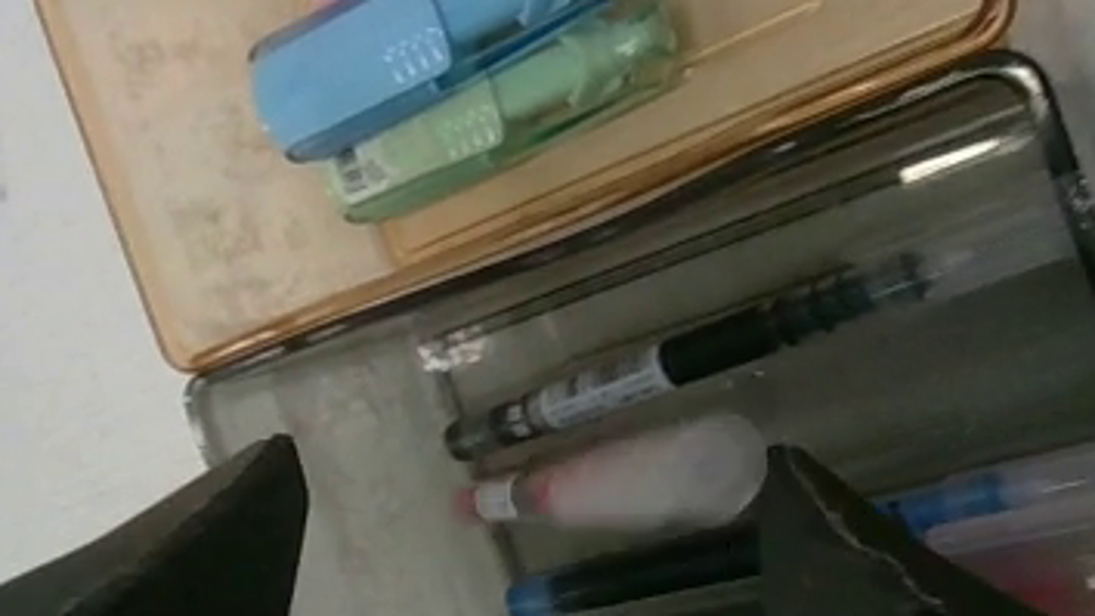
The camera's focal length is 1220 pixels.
Input: From this vantage point, how far off is the green pen at (610, 66)?
Output: around 8.9 in
Input: Width across the green pen at (610, 66), please.
Output: around 0.7 in
